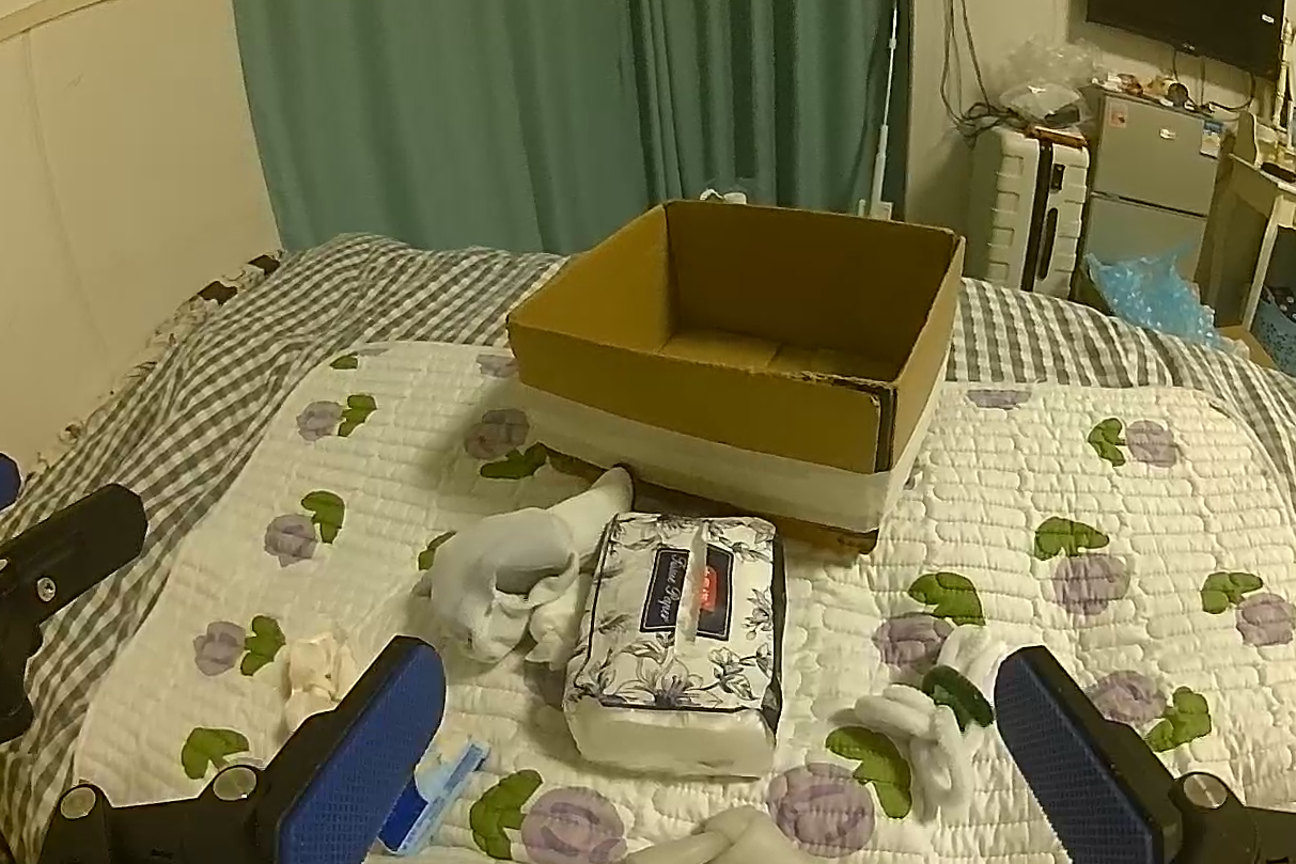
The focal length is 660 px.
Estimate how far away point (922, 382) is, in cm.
31.4
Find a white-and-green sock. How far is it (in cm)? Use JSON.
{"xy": [939, 709], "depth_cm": 25.5}
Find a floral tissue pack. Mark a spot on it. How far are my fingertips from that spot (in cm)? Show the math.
Where the fingertips would meet: pixel (728, 636), depth ~ 12.9 cm
Floral tissue pack: pixel (681, 646), depth ~ 25.2 cm
Forward = object depth - fingertip depth = 25.2 - 12.9 = 12.3 cm
Right of the fingertips ~ -1.8 cm
Down from the fingertips ~ 3.9 cm
Total distance = sqrt(forward**2 + right**2 + down**2) = sqrt(12.3**2 + (-1.8)**2 + 3.9**2) = 13.0 cm
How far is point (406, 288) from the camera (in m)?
0.636
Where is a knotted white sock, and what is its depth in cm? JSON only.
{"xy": [735, 858], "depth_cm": 22.8}
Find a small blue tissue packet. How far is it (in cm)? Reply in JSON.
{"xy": [432, 795], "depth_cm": 24.2}
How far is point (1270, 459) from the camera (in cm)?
34.8
